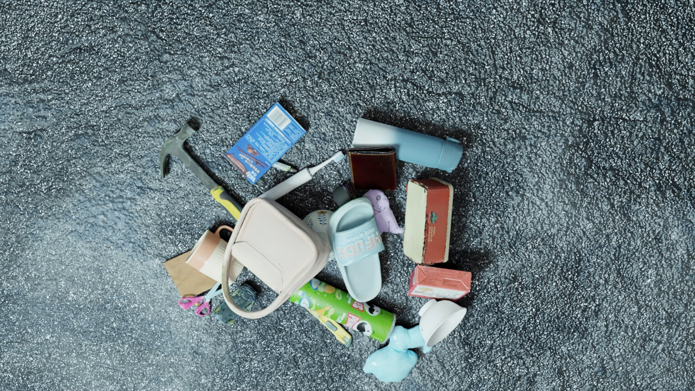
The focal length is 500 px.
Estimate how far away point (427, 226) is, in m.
0.98
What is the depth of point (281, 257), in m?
0.96
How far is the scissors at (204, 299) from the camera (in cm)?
113.5
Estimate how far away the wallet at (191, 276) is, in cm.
113.1
